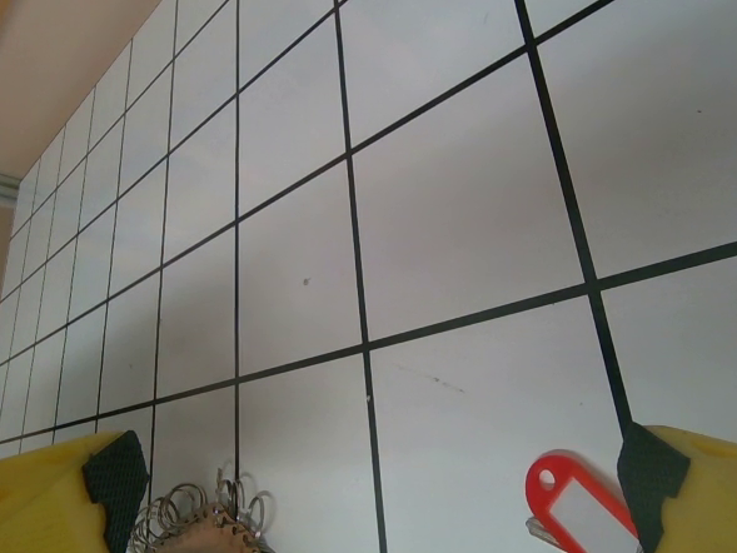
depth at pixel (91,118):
58cm
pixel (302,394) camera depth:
24cm
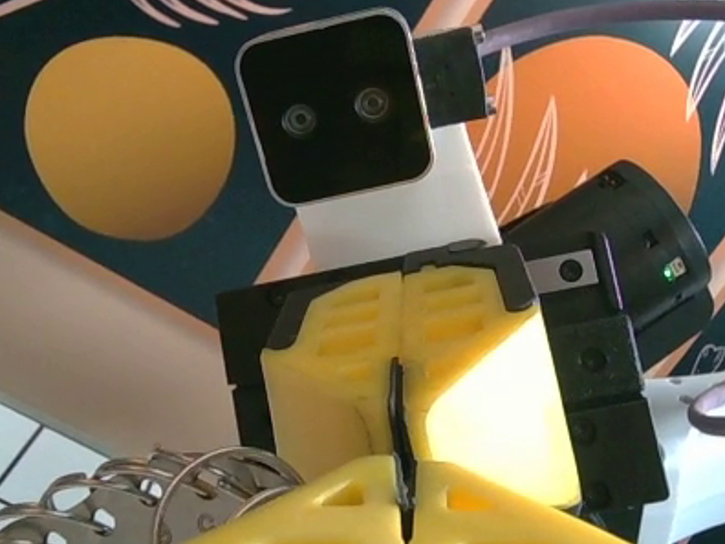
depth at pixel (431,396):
10cm
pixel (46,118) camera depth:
62cm
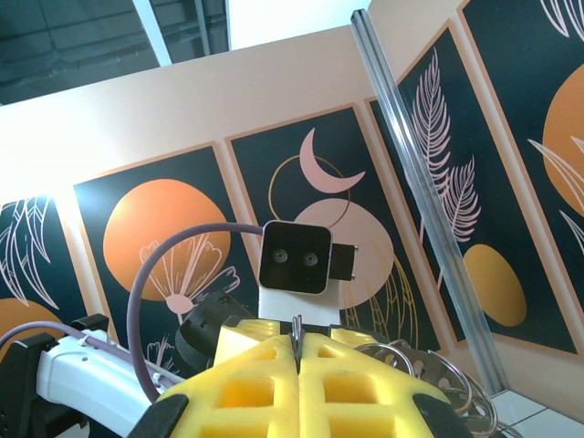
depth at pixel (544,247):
59cm
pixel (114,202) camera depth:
77cm
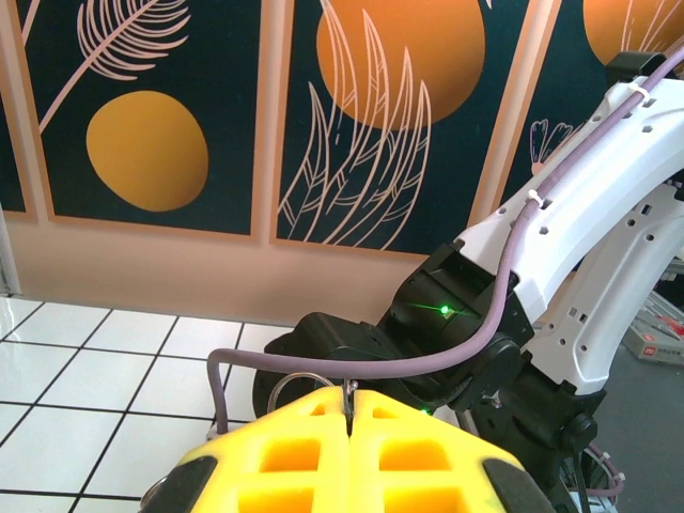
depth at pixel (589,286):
38cm
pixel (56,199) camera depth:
65cm
